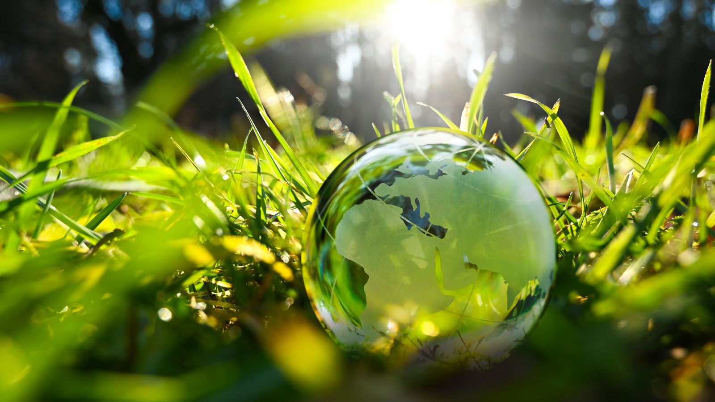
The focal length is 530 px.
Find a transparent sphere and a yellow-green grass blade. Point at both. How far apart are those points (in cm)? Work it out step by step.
Transparent sphere: pixel (429, 250), depth ~ 11.0 cm
Yellow-green grass blade: pixel (262, 110), depth ~ 15.1 cm
Difference in the image plane ~ 5.5 cm
Depth difference = 15.1 - 11.0 = 4.1 cm
Distance = sqrt(difference in the image plane**2 + depth difference**2) = sqrt(5.5**2 + 4.1**2) = 6.9 cm
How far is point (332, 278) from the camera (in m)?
0.114
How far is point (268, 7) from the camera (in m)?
0.128
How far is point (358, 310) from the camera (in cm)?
11.0
